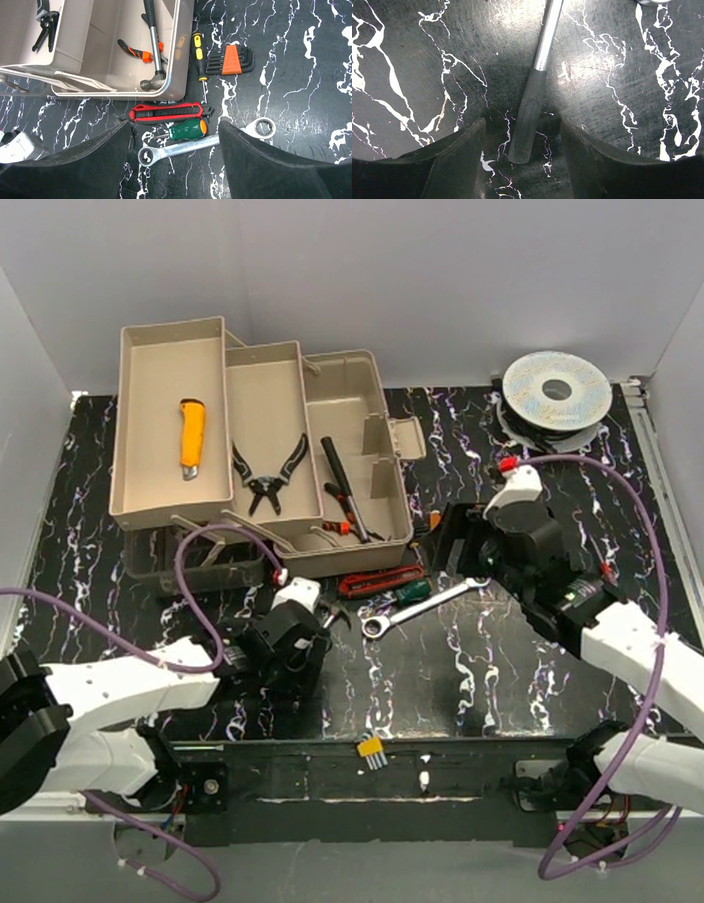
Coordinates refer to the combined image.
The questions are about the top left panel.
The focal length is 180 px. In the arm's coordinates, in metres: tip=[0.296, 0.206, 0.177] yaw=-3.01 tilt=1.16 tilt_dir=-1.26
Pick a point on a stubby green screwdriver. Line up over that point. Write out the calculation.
Stubby green screwdriver: at (189, 129)
Going straight down, the gripper lands at: (211, 135)
Gap right in the image ≈ -0.029 m
Gap up in the image ≈ 0.008 m
Image right, in the arm's axes = (cos(yaw), sin(yaw)) = (cos(-3.01), sin(-3.01)) = (-0.991, -0.131)
Image up, in the arm's axes = (-sin(yaw), cos(yaw)) = (0.131, -0.991)
Move = gap right × image right + gap up × image up = -0.029 × (-0.991, -0.131) + 0.008 × (0.131, -0.991) = (0.030, -0.004) m
New position = tip + move = (0.296, 0.206) + (0.030, -0.004) = (0.326, 0.202) m
Length of the move = √(0.030² + (-0.004)²) = 0.030 m
Lined up already (within 0.02 m)? 0.030 ≥ 0.02, so no
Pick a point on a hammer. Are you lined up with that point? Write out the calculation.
Hammer: at (153, 45)
Going straight down, the gripper lands at: (211, 135)
Gap right in the image ≈ -0.093 m
Gap up in the image ≈ 0.166 m
Image right, in the arm's axes = (cos(yaw), sin(yaw)) = (cos(-3.01), sin(-3.01)) = (-0.991, -0.131)
Image up, in the arm's axes = (-sin(yaw), cos(yaw)) = (0.131, -0.991)
Move = gap right × image right + gap up × image up = -0.093 × (-0.991, -0.131) + 0.166 × (0.131, -0.991) = (0.114, -0.152) m
New position = tip + move = (0.296, 0.206) + (0.114, -0.152) = (0.410, 0.054) m
Length of the move = √(0.114² + (-0.152)²) = 0.190 m
Lined up (within 0.02 m)? 0.190 ≥ 0.02, so no
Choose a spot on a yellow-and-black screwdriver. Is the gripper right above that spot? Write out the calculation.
Yellow-and-black screwdriver: at (199, 51)
Going straight down, the gripper lands at: (211, 135)
Gap right in the image ≈ -0.008 m
Gap up in the image ≈ 0.139 m
Image right, in the arm's axes = (cos(yaw), sin(yaw)) = (cos(-3.01), sin(-3.01)) = (-0.991, -0.131)
Image up, in the arm's axes = (-sin(yaw), cos(yaw)) = (0.131, -0.991)
Move = gap right × image right + gap up × image up = -0.008 × (-0.991, -0.131) + 0.139 × (0.131, -0.991) = (0.026, -0.137) m
New position = tip + move = (0.296, 0.206) + (0.026, -0.137) = (0.322, 0.069) m
Length of the move = √(0.026² + (-0.137)²) = 0.139 m
Lined up (within 0.02 m)? 0.139 ≥ 0.02, so no
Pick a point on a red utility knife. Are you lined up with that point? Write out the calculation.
Red utility knife: at (166, 113)
Going straight down, the gripper lands at: (211, 135)
Gap right in the image ≈ -0.075 m
Gap up in the image ≈ 0.041 m
Image right, in the arm's axes = (cos(yaw), sin(yaw)) = (cos(-3.01), sin(-3.01)) = (-0.991, -0.131)
Image up, in the arm's axes = (-sin(yaw), cos(yaw)) = (0.131, -0.991)
Move = gap right × image right + gap up × image up = -0.075 × (-0.991, -0.131) + 0.041 × (0.131, -0.991) = (0.080, -0.031) m
New position = tip + move = (0.296, 0.206) + (0.080, -0.031) = (0.376, 0.175) m
Length of the move = √(0.080² + (-0.031)²) = 0.086 m
Lined up (within 0.02 m)? 0.086 ≥ 0.02, so no
